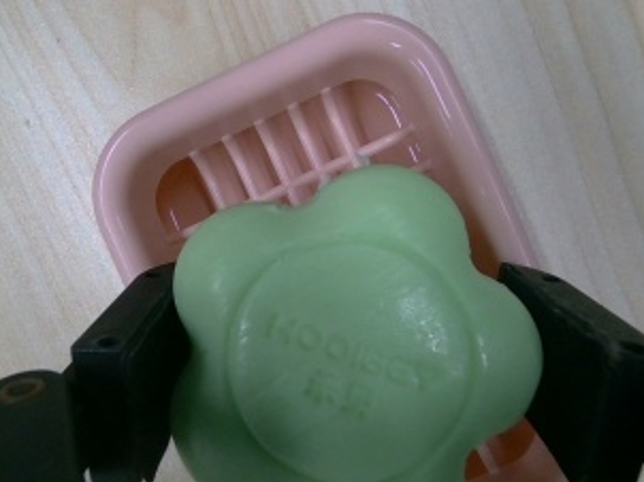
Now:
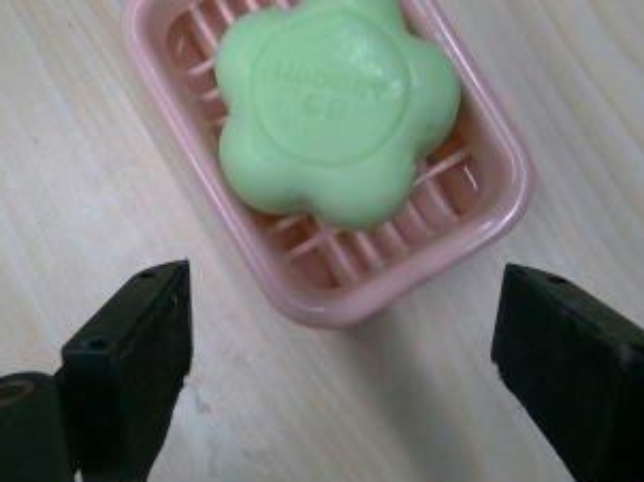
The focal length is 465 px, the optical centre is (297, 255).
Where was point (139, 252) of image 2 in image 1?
hidden
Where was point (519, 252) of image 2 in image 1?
hidden
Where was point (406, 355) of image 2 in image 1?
out of view
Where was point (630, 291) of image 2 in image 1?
out of view
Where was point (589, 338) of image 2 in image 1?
on the gripper
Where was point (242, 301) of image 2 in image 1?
out of view
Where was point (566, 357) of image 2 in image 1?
on the gripper
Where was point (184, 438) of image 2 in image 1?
out of view
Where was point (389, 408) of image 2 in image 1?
out of view
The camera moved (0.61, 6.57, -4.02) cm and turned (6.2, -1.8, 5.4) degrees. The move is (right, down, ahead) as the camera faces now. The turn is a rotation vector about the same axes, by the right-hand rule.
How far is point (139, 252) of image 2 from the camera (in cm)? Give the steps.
In image 1: hidden, so can't triangulate
Depth ≈ 16.9 cm
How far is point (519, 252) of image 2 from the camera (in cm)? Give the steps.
In image 1: hidden, so can't triangulate
Depth ≈ 15.9 cm
